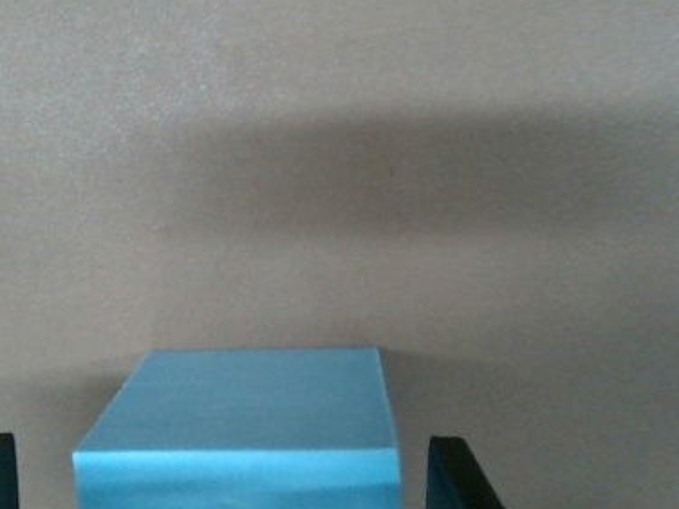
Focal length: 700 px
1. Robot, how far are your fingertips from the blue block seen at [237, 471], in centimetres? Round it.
5 cm away.
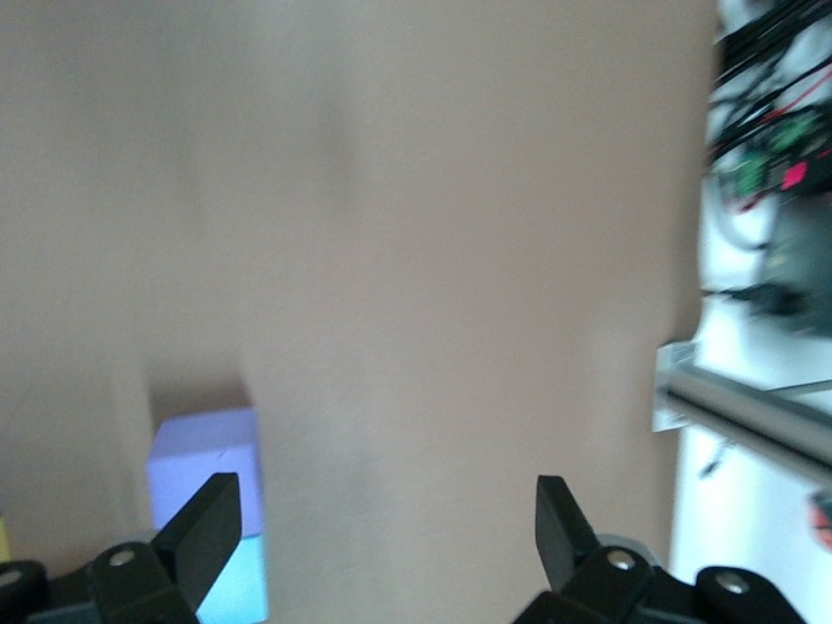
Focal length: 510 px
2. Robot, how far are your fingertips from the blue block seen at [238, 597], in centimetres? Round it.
20 cm away.
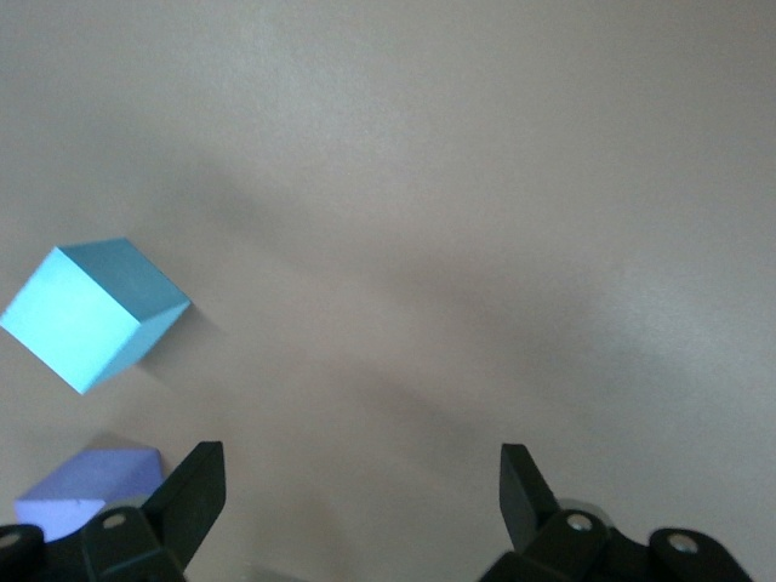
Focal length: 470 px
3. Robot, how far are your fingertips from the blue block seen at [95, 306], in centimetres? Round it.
18 cm away.
